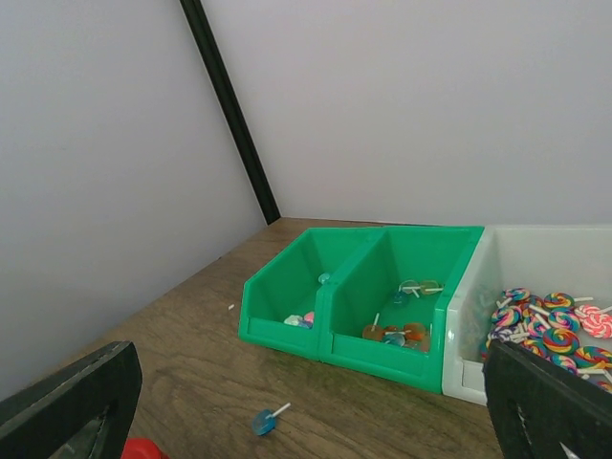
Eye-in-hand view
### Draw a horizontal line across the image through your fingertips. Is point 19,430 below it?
Yes.

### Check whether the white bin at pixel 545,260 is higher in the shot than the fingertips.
Yes.

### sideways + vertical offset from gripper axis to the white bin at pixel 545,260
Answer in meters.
0.234 meters to the right, then 0.111 meters down.

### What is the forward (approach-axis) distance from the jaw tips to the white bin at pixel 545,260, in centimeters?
Approx. 25.0 centimeters.

